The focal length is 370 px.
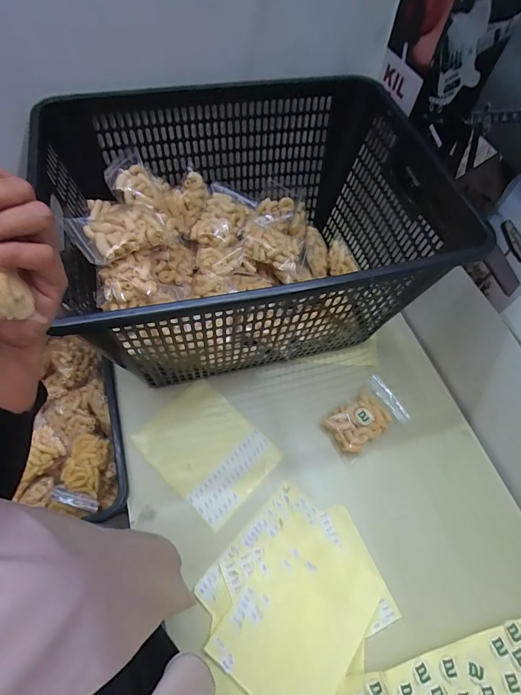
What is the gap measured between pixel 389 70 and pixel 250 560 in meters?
0.843

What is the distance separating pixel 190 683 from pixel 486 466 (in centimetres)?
58.2

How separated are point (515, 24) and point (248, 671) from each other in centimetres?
86.4

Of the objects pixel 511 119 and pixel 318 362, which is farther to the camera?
pixel 318 362

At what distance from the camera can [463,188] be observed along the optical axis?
561 mm

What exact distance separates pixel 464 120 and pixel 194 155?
44.0cm

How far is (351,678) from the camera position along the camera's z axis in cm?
46.9

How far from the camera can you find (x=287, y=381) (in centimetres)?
69.5

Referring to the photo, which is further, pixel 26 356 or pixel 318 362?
pixel 318 362

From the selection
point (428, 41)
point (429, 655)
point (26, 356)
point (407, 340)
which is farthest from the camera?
point (407, 340)

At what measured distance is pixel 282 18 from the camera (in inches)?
25.48

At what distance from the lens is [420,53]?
592 millimetres

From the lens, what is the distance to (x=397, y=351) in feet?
2.417

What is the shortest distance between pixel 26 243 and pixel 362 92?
0.626 m

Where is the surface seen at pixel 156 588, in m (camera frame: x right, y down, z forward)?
(-0.096, 0.223, 0.341)

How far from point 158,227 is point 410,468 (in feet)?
1.898

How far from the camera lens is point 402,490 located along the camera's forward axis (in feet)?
2.078

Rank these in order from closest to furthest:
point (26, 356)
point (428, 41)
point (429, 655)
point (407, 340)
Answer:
1. point (26, 356)
2. point (429, 655)
3. point (428, 41)
4. point (407, 340)

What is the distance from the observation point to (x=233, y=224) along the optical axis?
0.694 m

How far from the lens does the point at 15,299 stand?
0.828 feet

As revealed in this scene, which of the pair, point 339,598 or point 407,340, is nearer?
point 339,598

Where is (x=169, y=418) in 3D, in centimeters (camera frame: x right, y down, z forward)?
(-16.1, 12.5, 65.2)

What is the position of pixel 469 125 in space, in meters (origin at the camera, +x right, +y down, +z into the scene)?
(0.299, -0.318, 0.528)
